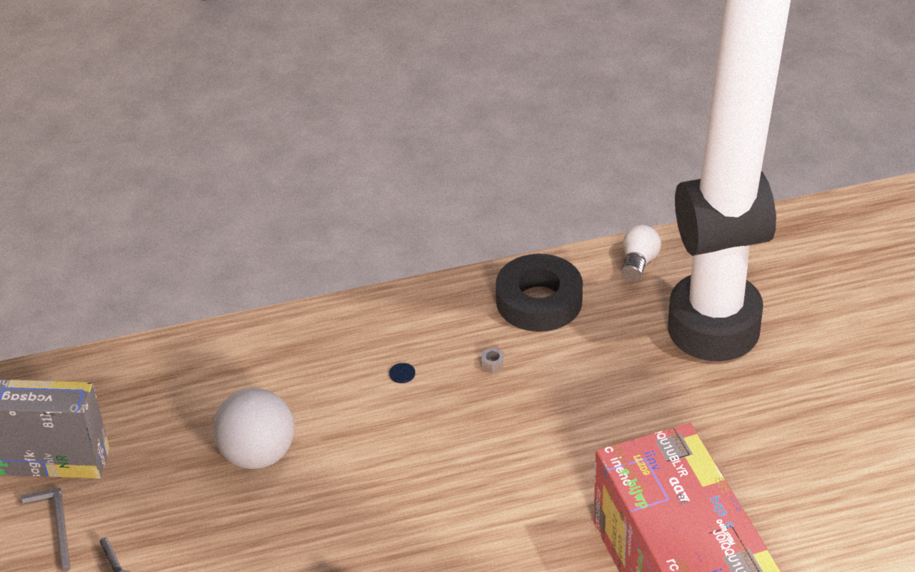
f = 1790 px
Q: If you stretched a string from the bolt at x=111, y=555 straight to the spot at x=542, y=453, how long would it be? In meters, please. No need to be exact. Number only.
A: 0.3
Q: The spot at x=755, y=42 and the bulb at x=639, y=251: which of them is farther from the lens?
A: bulb at x=639, y=251
Q: Please determine how far apart the spot at x=755, y=42 and the coin at x=402, y=372 are. In meters, please. No need to be exact. Number only.
A: 0.4
Q: What's the camera's distance to the nut at x=492, y=355? In meters, please. No need to be exact. Number only.
A: 1.3
Q: I'd like the distance from the camera to the coin at x=402, y=372. In meters, please. No need to be exact. Number only.
A: 1.3
Q: i need the depth for the spot at x=542, y=453
In meters, please. No need to be exact. Number only.
A: 1.3
Q: Give me the range from the camera to the spot at x=297, y=435. In meters, please. No need to be exact. Number only.
A: 1.3
Q: Can you tell how far the bolt at x=111, y=555 is from the camera? In meters, please. No need to be exact. Number only.
A: 1.2
